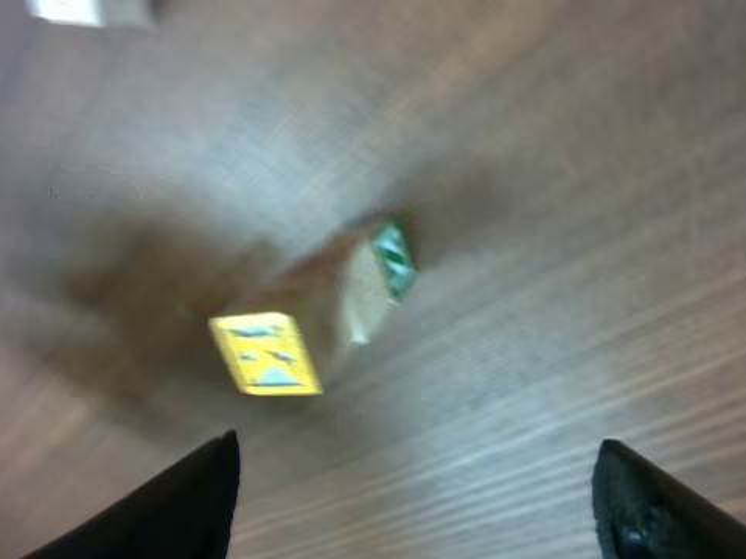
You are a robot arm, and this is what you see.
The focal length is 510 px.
Tell the distance of the fingers tips to the yellow-faced cube at column 260, row 342. -> Roughly 3.1 inches
